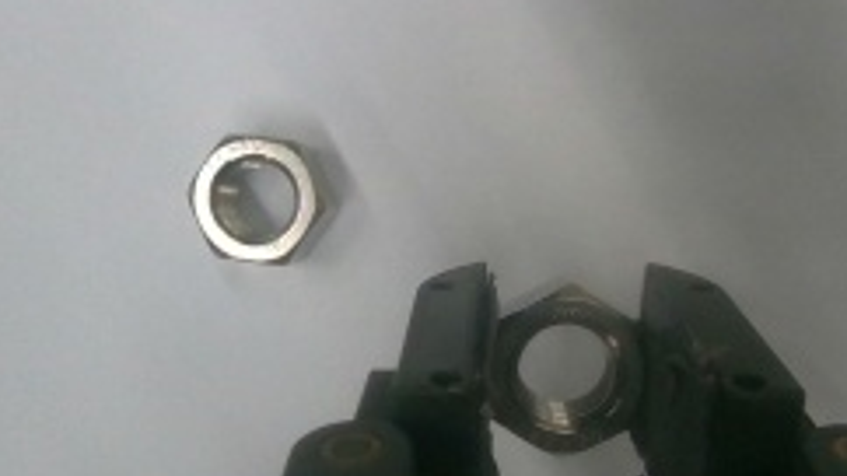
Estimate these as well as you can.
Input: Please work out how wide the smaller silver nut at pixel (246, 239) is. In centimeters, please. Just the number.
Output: 2.3
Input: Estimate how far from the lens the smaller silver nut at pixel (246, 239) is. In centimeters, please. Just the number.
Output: 13.2
